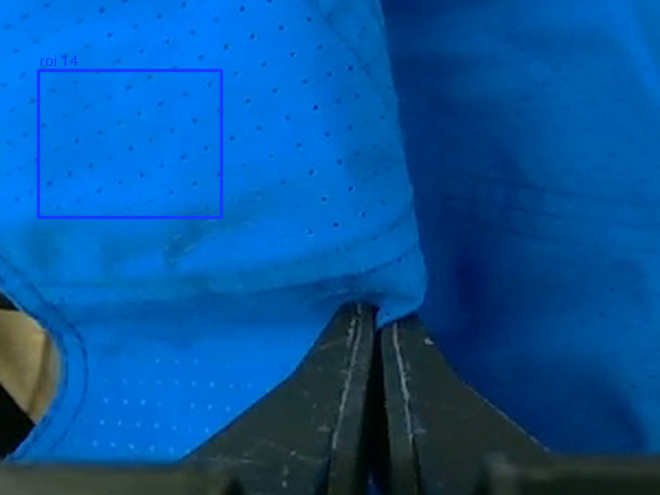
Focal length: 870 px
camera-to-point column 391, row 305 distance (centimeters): 13.3
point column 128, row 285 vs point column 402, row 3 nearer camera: point column 128, row 285
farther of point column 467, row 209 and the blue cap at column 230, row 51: point column 467, row 209
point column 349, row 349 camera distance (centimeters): 11.7
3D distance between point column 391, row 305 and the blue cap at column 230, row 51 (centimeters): 4.6
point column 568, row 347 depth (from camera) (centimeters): 15.4
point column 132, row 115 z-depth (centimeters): 13.6
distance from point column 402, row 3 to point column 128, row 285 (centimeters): 7.3
